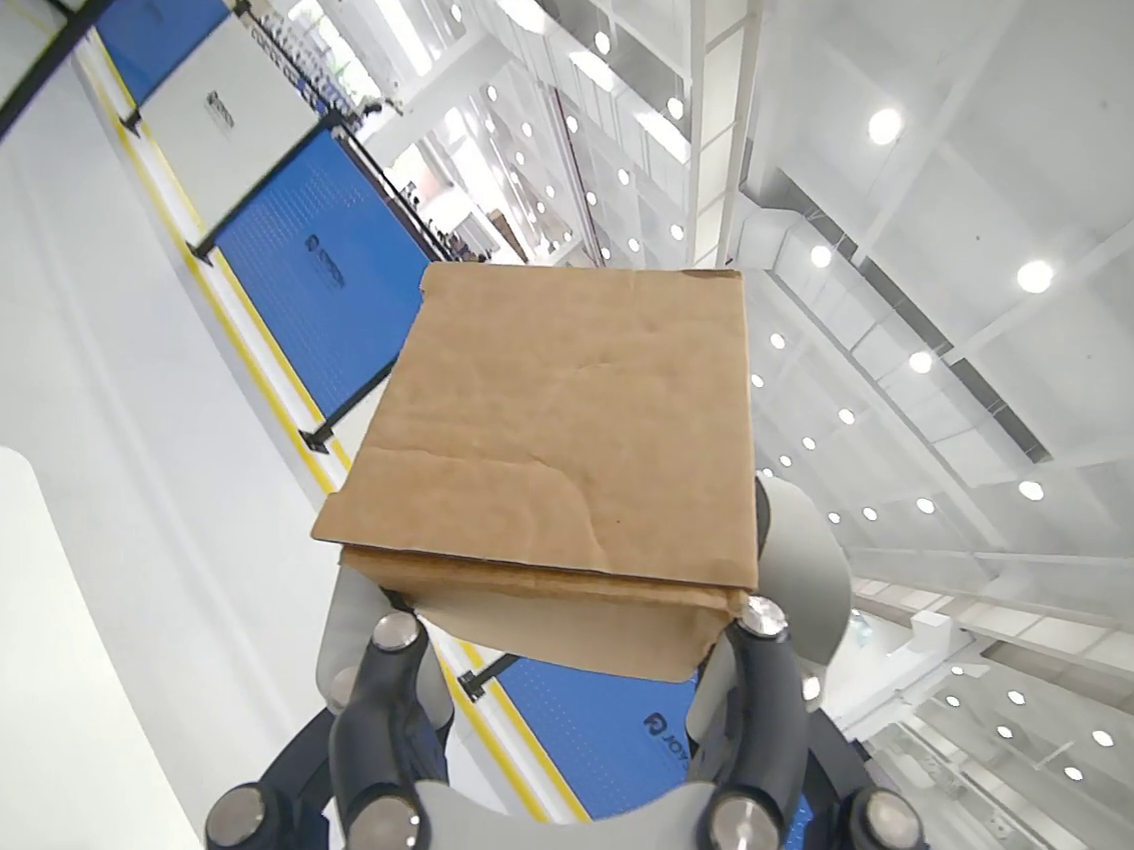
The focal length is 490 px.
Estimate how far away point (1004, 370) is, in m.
2.91
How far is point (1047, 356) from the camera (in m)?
2.62
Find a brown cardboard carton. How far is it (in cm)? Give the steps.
Position in the image: (552, 477)
Edge pixels: (352, 466), (752, 477)
Size in pixels = √((752 - 352)² + (477 - 466)²) = 400 px
Real size ≈ 7.7 cm
Distance from the camera = focal length · real size / size in pixels = 490 · 7.7 / 400 = 9.4 cm
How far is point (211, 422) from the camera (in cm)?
149.6
